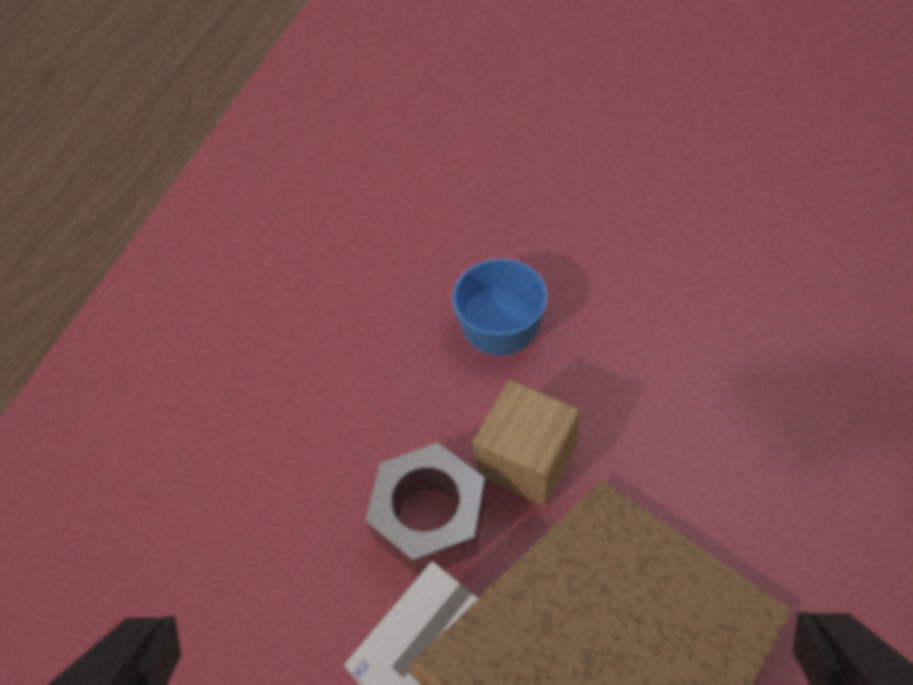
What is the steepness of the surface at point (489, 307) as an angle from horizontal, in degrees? 0
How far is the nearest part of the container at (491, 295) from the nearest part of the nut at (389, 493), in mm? 52
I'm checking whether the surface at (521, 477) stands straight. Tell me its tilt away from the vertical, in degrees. 0
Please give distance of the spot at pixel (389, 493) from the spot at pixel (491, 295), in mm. 106
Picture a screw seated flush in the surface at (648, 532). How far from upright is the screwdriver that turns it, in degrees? 28
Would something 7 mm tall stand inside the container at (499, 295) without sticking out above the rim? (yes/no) Yes
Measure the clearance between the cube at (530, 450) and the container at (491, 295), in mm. 26
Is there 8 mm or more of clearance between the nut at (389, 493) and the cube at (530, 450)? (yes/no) No
